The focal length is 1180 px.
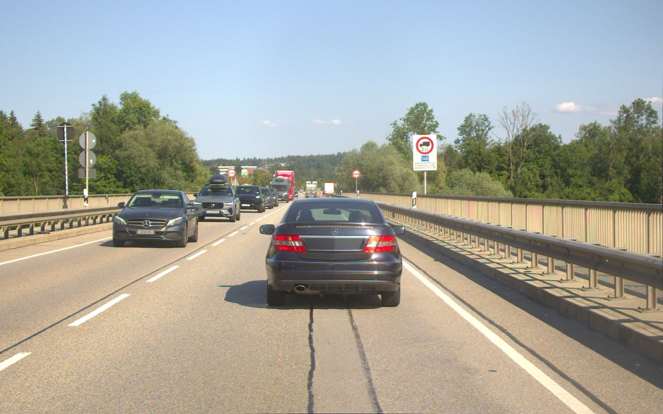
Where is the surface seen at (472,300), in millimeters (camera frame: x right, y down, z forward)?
(1917, 1301, 15876)

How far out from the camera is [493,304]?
1534 cm

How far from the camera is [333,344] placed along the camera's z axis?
37.2ft

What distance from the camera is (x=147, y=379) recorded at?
30.5 ft

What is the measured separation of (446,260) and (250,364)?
14299 millimetres

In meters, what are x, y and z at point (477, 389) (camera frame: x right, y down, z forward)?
(1.12, 1.41, 8.95)

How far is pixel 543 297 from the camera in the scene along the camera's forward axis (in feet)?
52.0

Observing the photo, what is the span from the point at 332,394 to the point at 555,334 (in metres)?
4.41

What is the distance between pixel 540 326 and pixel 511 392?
435cm

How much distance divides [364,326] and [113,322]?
9.07 feet

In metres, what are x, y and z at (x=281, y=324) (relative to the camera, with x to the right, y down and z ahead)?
(-0.53, 1.33, 12.99)

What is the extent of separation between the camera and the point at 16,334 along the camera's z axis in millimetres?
11917

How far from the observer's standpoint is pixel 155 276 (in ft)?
63.4

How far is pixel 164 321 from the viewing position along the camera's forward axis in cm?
1320

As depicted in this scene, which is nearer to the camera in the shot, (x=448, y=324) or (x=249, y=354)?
(x=249, y=354)

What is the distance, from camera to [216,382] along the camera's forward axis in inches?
356

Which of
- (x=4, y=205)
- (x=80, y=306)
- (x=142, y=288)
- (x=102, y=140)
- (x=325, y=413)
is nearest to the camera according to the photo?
(x=325, y=413)

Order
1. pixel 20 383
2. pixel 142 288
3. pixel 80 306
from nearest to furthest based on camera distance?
pixel 20 383 < pixel 80 306 < pixel 142 288

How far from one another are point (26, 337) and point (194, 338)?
1.66 m

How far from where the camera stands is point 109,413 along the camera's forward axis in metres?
7.84

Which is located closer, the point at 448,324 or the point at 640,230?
the point at 448,324

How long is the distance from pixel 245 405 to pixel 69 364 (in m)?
2.33

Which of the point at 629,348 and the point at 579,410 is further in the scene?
the point at 629,348
